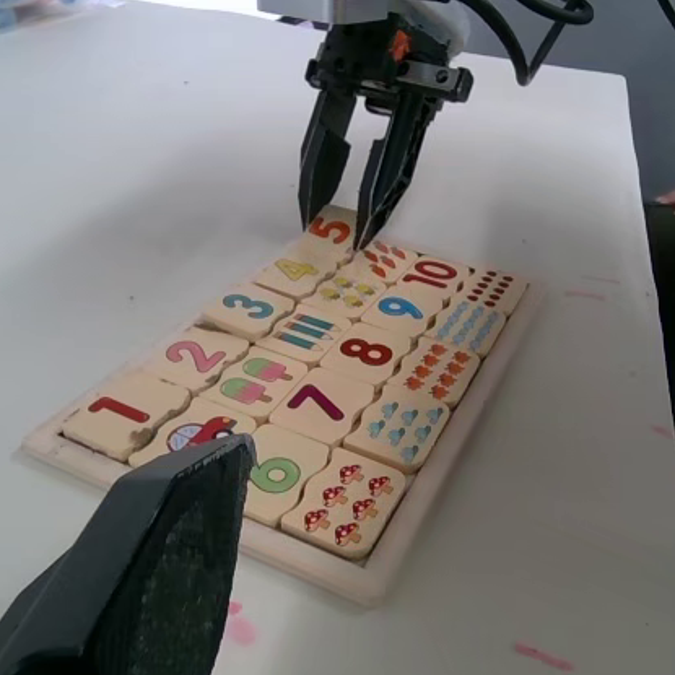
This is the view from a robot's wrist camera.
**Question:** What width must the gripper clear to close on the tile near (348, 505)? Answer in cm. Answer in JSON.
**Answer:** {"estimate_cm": 2.8}

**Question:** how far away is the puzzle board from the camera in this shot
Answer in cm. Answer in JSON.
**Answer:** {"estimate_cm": 25.2}

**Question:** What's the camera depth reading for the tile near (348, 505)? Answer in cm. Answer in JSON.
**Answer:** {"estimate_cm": 19.7}

